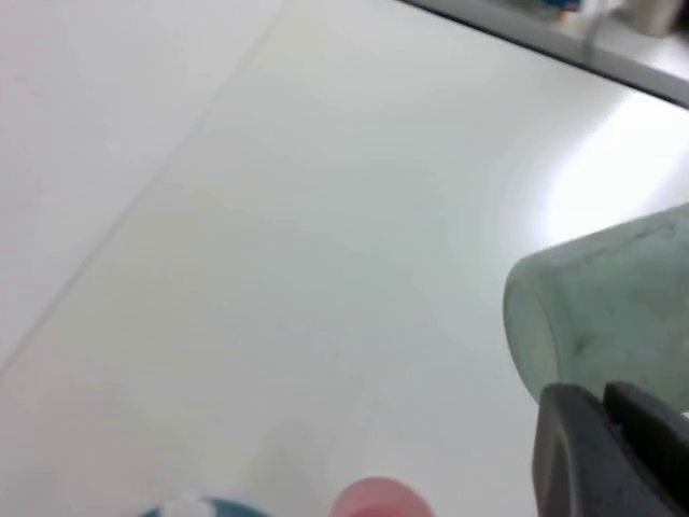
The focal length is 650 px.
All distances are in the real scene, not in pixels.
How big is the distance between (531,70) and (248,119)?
0.397m

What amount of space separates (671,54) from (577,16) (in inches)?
5.28

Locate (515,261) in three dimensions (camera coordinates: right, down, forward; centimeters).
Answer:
(18.8, -0.6, 69.9)

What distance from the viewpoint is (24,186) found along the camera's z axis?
0.688 m

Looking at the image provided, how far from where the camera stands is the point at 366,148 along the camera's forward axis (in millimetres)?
770

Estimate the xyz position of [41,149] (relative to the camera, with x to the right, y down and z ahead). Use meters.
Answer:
(-0.327, -0.129, 0.718)

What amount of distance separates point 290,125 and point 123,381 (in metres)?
0.362

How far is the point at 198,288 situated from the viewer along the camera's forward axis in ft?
2.090

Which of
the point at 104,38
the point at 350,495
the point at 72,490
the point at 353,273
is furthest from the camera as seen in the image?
the point at 104,38

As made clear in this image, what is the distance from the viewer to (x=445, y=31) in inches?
36.05

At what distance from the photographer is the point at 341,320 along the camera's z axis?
633 millimetres

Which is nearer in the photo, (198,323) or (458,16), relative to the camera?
(198,323)

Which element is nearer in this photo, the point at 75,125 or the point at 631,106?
the point at 75,125

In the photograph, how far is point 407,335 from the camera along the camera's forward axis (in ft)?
2.073

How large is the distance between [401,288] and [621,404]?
22.01 inches

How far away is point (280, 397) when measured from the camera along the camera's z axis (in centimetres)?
58.2

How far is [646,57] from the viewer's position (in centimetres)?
87.1

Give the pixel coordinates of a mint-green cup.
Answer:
(604, 303)
